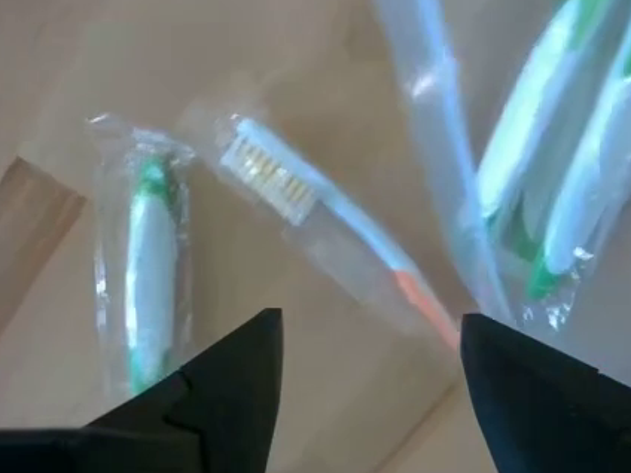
- Depth estimate for the point at (203, 289), please. I need it in cm. Number only.
= 15.5
- Distance of the point at (591, 342) from the lens? I need it in cm. Number only.
= 17.7
- Compare the depth of the point at (279, 298) and the point at (219, 79); which is closer to the camera?
= point at (219, 79)
- What's the camera's distance to the green-handled toothbrush located at (152, 272)? I need it in cm. Number only.
= 14.8
- Distance of the orange-tipped toothbrush located at (326, 235) from the lens? I need it in cm. Number only.
= 15.3
